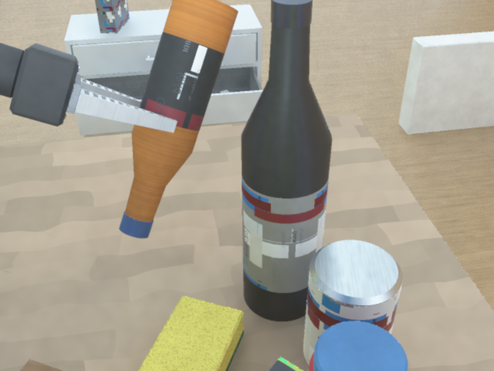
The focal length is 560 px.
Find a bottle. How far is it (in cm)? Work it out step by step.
Location: (175, 100)
Edge pixels: (140, 107), (200, 126)
Apparent size = sqrt((200 - 140)^2 + (126 - 107)^2) = 63 px
Physical size: about 5.8 cm
Depth = focal length * physical size / apparent size = 560 * 5.8 / 63 = 51.6 cm
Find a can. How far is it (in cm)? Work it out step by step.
Location: (350, 288)
Edge pixels: (307, 300), (396, 307)
Apparent size = sqrt((396 - 307)^2 + (307 - 300)^2) = 89 px
Physical size: about 7.0 cm
Depth = focal length * physical size / apparent size = 560 * 7.0 / 89 = 44.0 cm
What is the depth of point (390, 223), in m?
0.67
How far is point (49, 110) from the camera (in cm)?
46.0
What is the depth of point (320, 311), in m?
0.45
